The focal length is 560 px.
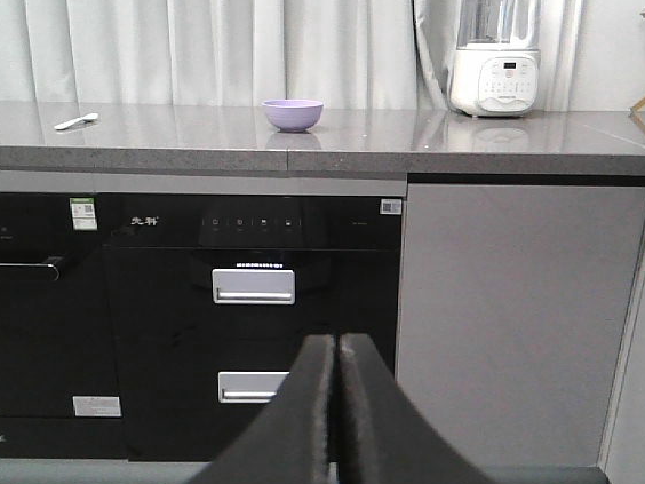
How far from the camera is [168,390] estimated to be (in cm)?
124.0

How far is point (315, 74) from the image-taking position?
1615mm

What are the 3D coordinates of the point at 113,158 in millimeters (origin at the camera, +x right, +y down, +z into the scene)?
(-379, -152, 1050)

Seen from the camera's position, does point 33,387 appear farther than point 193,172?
Yes

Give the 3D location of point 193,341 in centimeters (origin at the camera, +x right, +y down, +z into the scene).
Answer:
(-26.7, 20.7, 119.5)

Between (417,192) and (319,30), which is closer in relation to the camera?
(417,192)

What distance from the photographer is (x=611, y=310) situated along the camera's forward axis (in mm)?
1101

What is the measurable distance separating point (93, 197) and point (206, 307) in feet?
0.992

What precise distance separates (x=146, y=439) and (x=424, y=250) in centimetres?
74.9

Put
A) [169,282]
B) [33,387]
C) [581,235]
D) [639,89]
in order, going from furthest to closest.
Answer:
[639,89] → [33,387] → [169,282] → [581,235]

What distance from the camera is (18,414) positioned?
1.267 m

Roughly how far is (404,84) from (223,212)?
2.515ft

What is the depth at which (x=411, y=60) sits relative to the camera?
1.577 metres

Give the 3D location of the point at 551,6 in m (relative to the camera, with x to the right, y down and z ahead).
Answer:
(0.581, -0.598, 1.428)

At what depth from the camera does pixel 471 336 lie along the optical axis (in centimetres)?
117.0

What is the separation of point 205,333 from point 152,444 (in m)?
0.314

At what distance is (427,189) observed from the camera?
1062mm

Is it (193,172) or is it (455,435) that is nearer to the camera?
(193,172)

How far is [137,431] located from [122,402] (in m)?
0.082

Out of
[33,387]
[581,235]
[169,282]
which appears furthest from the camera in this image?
[33,387]

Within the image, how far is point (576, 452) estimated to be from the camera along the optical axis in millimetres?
1271

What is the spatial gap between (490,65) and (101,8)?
1.053 m

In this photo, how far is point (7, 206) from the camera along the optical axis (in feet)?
3.605
